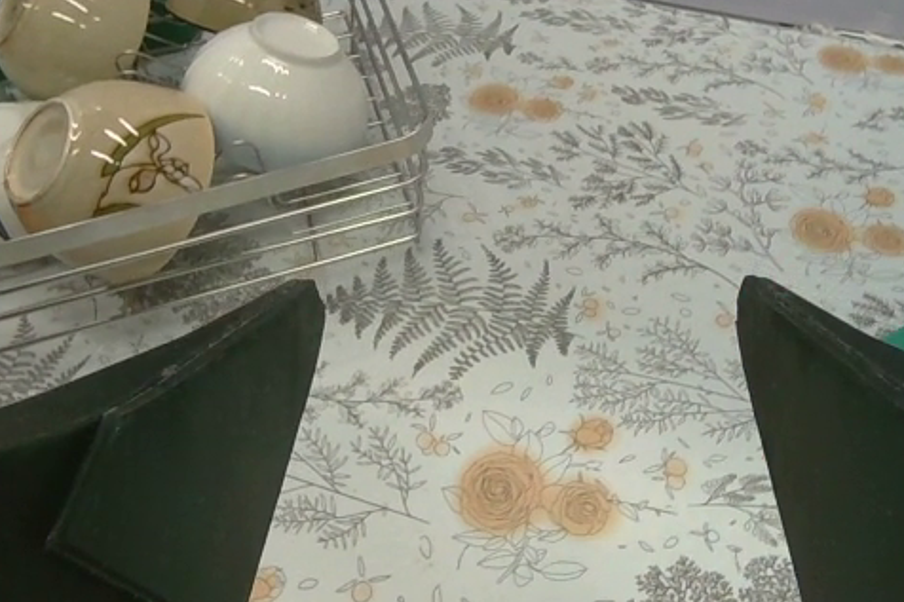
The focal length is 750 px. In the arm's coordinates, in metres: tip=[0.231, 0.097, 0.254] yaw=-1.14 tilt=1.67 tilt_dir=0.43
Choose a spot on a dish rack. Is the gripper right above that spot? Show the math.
Dish rack: at (274, 225)
Spot straight below the gripper: below the picture
Gap right in the picture ≈ -0.184 m
Gap up in the picture ≈ 0.251 m
Picture right, in the arm's axes = (cos(yaw), sin(yaw)) = (cos(-1.14), sin(-1.14)) = (0.418, -0.909)
Picture up, in the arm's axes = (-sin(yaw), cos(yaw)) = (0.909, 0.418)
Move = gap right × picture right + gap up × picture up = -0.184 × (0.418, -0.909) + 0.251 × (0.909, 0.418) = (0.151, 0.272) m
New position = tip + move = (0.231, 0.097) + (0.151, 0.272) = (0.382, 0.369) m
Length of the move = √(0.151² + 0.272²) = 0.311 m
Lined up (within 0.02 m)? 0.311 ≥ 0.02, so no
